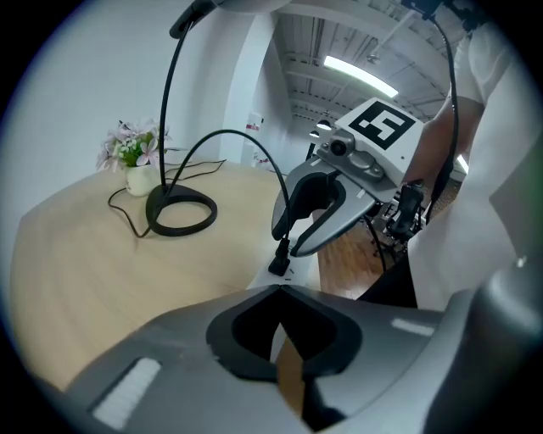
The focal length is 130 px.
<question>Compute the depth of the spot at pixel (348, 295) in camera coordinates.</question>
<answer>916 mm</answer>
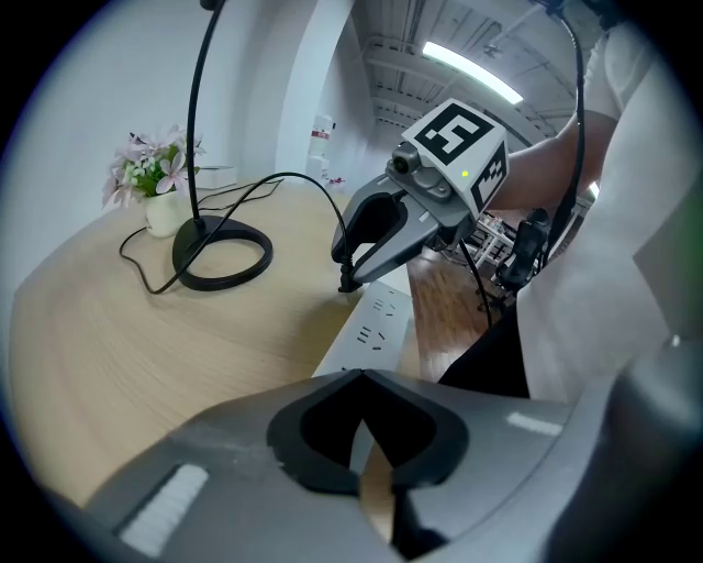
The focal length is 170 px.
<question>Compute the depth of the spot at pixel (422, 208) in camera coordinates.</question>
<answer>141 mm</answer>
